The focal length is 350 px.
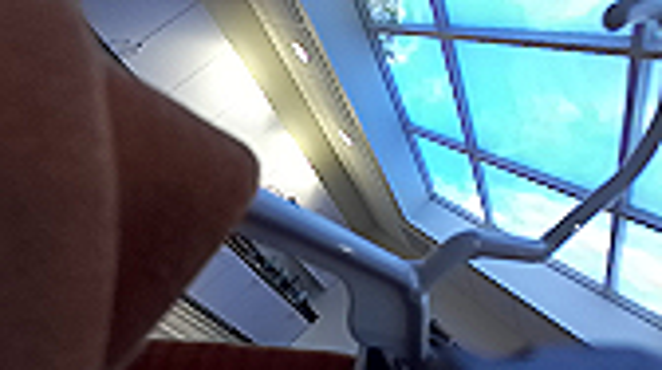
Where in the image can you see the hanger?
(396,281)

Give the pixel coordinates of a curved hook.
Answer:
[612,186]

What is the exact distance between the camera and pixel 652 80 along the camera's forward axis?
1671 millimetres
